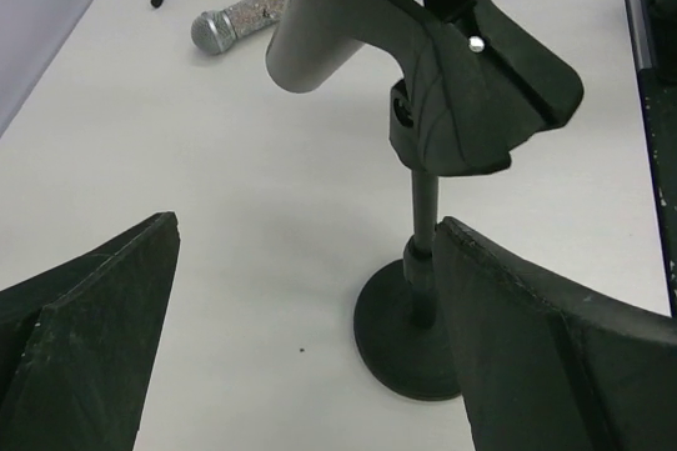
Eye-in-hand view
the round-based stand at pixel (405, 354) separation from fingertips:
0.252 meters
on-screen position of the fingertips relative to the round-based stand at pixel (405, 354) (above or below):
above
